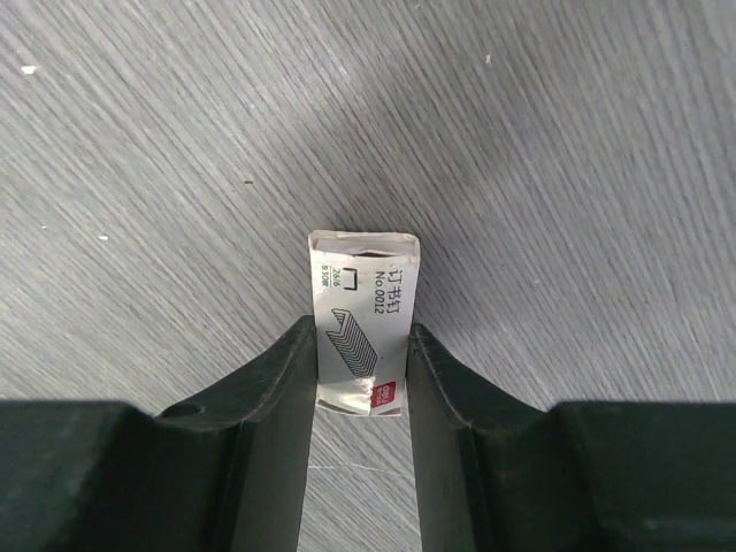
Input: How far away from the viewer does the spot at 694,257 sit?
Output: ~14 cm.
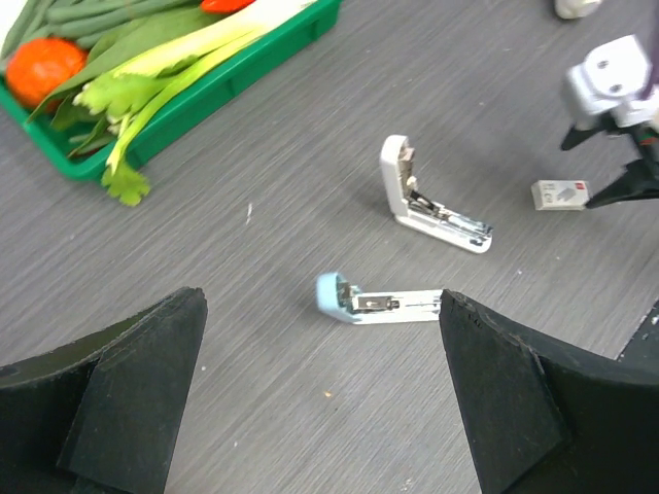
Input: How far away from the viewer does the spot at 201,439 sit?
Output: ~35 cm.
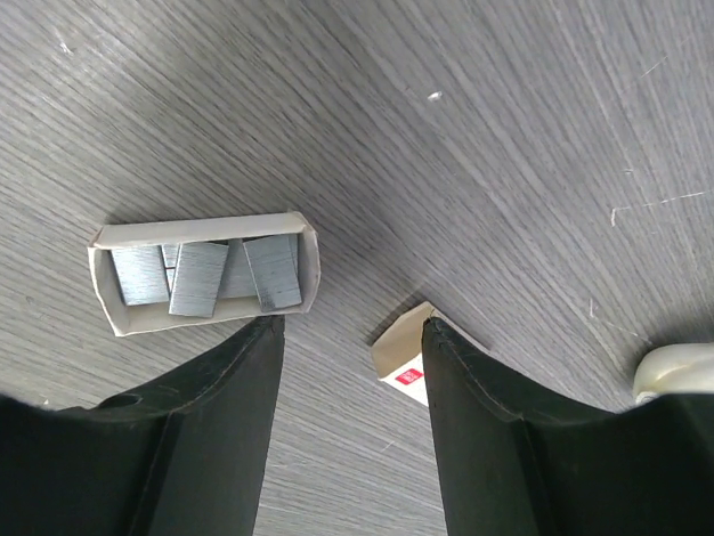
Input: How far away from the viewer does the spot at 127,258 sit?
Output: ~12 cm.
